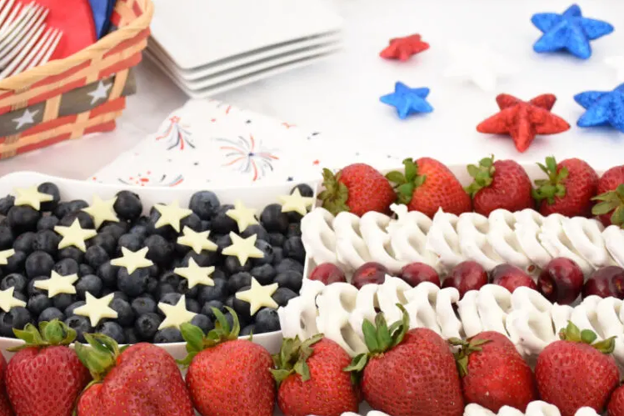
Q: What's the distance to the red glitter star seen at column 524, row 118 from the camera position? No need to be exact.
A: 77 cm.
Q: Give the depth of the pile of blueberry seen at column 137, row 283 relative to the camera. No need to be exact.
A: 62 cm.
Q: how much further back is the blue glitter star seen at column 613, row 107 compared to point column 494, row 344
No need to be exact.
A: 22 cm.
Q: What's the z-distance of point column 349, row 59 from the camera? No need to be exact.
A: 85 cm.
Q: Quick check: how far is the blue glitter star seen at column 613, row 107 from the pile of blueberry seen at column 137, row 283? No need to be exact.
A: 33 cm.
